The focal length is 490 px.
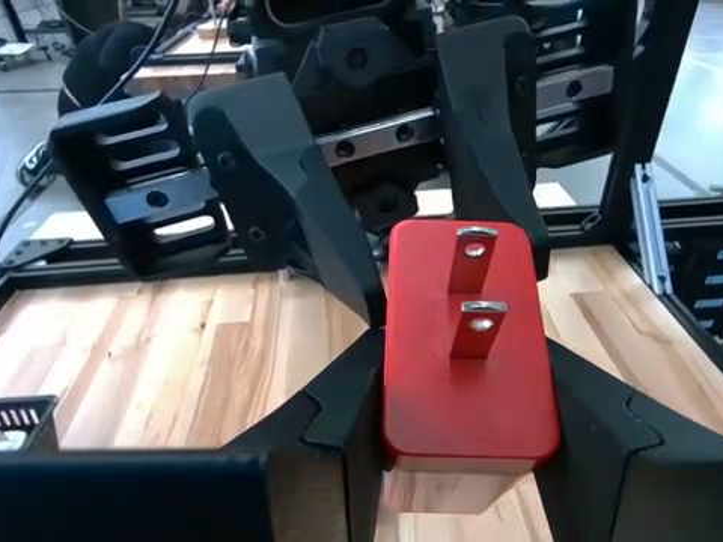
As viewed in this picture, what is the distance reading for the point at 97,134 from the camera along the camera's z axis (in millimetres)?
157

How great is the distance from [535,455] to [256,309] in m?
0.488

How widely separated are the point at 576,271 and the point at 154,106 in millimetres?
519

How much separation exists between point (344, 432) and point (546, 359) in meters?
0.040

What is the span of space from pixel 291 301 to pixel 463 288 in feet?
1.538

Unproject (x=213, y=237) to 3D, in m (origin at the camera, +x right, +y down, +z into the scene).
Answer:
(-0.053, -0.012, 0.181)

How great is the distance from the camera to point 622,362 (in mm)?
440

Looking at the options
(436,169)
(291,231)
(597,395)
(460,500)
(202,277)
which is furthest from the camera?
(202,277)

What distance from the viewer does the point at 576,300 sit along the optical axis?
0.519 m

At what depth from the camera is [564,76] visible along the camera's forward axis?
0.545 feet

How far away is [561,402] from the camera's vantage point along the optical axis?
0.252 feet

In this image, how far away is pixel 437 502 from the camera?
10.0cm

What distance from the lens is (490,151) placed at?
0.118 m

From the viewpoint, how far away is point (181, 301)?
560 mm

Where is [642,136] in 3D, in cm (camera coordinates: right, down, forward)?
(31.6, -15.2, 52.1)

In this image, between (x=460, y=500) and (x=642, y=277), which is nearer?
(x=460, y=500)

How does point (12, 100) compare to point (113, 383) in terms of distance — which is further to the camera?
point (12, 100)

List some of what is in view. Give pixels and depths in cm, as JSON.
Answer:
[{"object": "block", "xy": [466, 345], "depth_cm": 8.2}]
